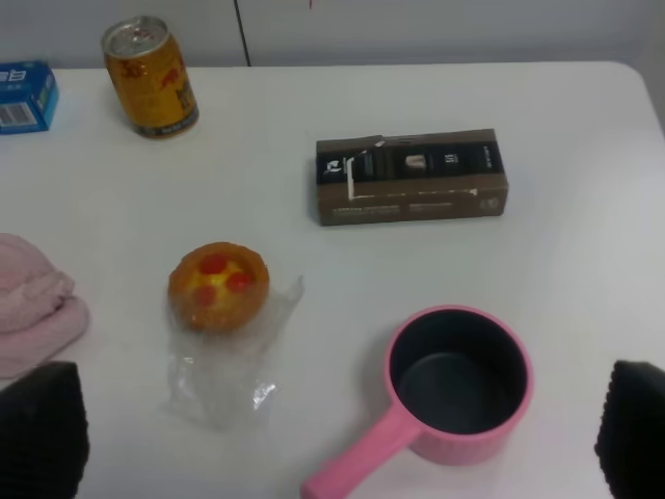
farther from camera (the surface at (x=509, y=467) vs the can @ (x=150, y=76)): The can @ (x=150, y=76).
the surface at (x=450, y=482) distance from lens: 0.35 m.
nearer item, the surface at (x=504, y=344) vs the surface at (x=117, y=58): The surface at (x=504, y=344).
measured distance the can @ (x=150, y=76) to the surface at (x=509, y=467): 0.39 m.
dist the surface at (x=117, y=58) to the surface at (x=18, y=351): 0.24 m.
the surface at (x=47, y=342) depth value: 0.41 m.
the surface at (x=504, y=344)–the surface at (x=47, y=342) distance: 0.29 m.
closer to viewer the surface at (x=18, y=351) vs the surface at (x=621, y=100): The surface at (x=18, y=351).
